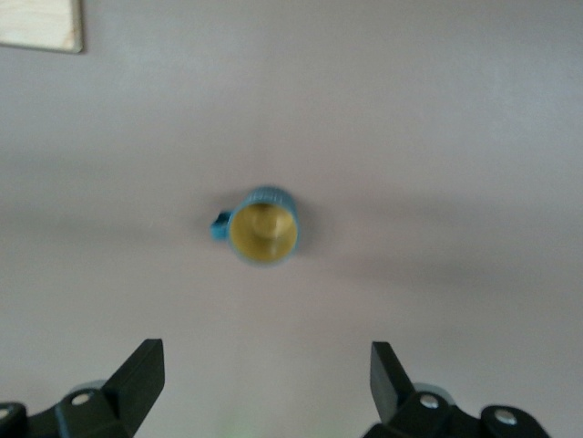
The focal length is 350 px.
What depth would a depth sensor at the camera report for the cup? Tell me briefly.
Around 0.499 m.
Say whether I should move up or down, in my camera's view, to point at the cup. Tell me briefly.
Up, as the camera sees it.
Gripper needs to go left or right to reach the cup? Tell me briefly.
My answer: left.
